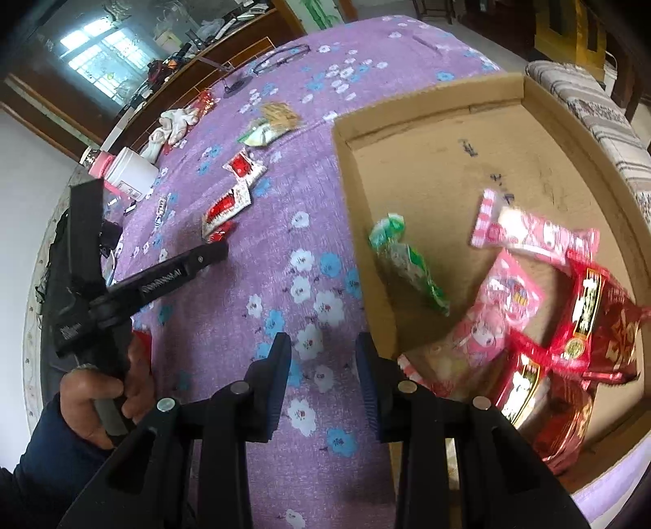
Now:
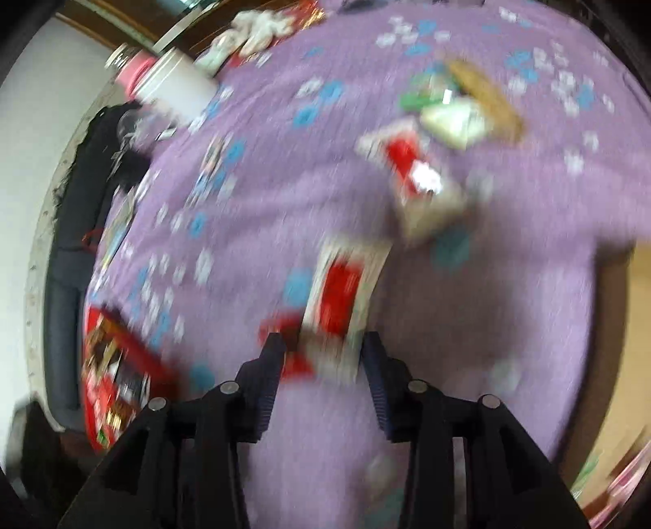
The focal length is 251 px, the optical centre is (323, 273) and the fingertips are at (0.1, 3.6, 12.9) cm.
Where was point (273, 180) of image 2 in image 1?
[192, 201]
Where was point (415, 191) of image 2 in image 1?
[241, 174]
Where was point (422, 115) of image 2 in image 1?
[246, 141]
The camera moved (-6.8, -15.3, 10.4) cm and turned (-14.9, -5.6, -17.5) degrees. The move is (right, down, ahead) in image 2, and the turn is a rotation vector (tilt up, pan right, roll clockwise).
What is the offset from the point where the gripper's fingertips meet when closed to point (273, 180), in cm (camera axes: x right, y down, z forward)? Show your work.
Same point in image 1: (192, 201)
Lens distortion: too large to triangulate
Depth by eye ≈ 17.3 cm
Right of the camera ≈ -3.7 cm
Down from the camera ≈ -6.9 cm
From the fingertips = (right, down, depth) − fingertips = (-3.7, -6.9, 17.3) − (0.1, 3.6, 12.9) = (-3.8, -10.5, 4.4) cm
Between the fingers? no
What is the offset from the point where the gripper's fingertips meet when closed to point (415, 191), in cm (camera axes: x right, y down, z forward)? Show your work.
Same point in image 1: (241, 174)
Lens distortion: too large to triangulate
Depth by eye ≈ 11.9 cm
Right of the camera ≈ 4.8 cm
Down from the camera ≈ -4.3 cm
From the fingertips = (right, down, depth) − fingertips = (4.8, -4.3, 11.9) − (0.1, 3.6, 12.9) = (4.7, -7.9, -1.0) cm
Between the fingers? no
